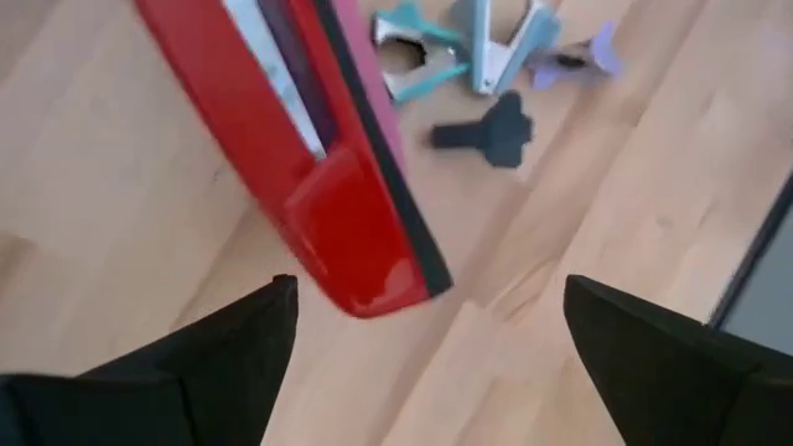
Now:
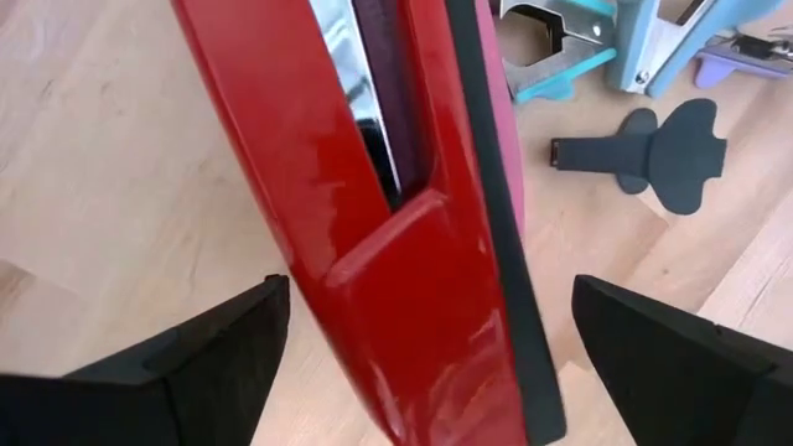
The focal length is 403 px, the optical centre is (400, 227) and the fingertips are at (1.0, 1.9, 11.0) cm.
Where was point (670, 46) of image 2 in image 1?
[504, 61]
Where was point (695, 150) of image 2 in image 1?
[513, 125]
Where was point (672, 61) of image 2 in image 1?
[507, 71]
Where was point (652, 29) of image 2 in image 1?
[488, 49]
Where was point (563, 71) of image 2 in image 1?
[428, 78]
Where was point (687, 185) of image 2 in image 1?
[511, 148]
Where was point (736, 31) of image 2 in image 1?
[549, 50]
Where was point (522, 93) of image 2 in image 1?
[400, 94]
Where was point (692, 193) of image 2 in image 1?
[515, 154]
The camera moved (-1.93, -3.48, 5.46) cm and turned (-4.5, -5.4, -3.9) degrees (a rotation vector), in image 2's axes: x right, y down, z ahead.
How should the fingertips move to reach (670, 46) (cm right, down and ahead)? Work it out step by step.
Match in image 1: (504, 61)
Lens distortion: small
Without the rotation = (504, 61) rotated by (4.5, 5.4, 3.9) degrees = (563, 26)
Parallax in x = 563 − 670 = -107 px
Pixels from centre = 563 − 400 = 163 px
Depth = (focal length × move right − pixels from centre × move ahead) ÷ parallax = (403 × (-1.93) − 163 × 5.46) ÷ (-107) = (-777.79 − 889.98) ÷ (-107) = -1667.77 ÷ (-107) = 15.6 cm
Right of the camera ≈ 10.7 cm
Down from the camera ≈ -7.1 cm
From the fingertips = (right, down, depth) − fingertips = (10.7, -7.1, 15.6) − (1.0, 1.9, 11.0) = (9.7, -9.0, 4.6) cm
Would closing now pinch that exact spot? no
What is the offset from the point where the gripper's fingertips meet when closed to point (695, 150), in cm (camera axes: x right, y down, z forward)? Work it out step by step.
Match in image 1: (513, 125)
Lens distortion: small
Without the rotation = (513, 125) rotated by (4.5, 5.4, 3.9) degrees = (567, 96)
Parallax in x = 567 − 695 = -128 px
Pixels from centre = 567 − 400 = 167 px
Depth = (focal length × move right − pixels from centre × move ahead) ÷ parallax = (403 × (-1.93) − 167 × 5.46) ÷ (-128) = (-777.79 − 911.82) ÷ (-128) = -1689.61 ÷ (-128) = 13.2 cm
Right of the camera ≈ 9.8 cm
Down from the camera ≈ -2.6 cm
From the fingertips = (right, down, depth) − fingertips = (9.8, -2.6, 13.2) − (1.0, 1.9, 11.0) = (8.8, -4.5, 2.2) cm
Would closing now pinch that exact spot? no
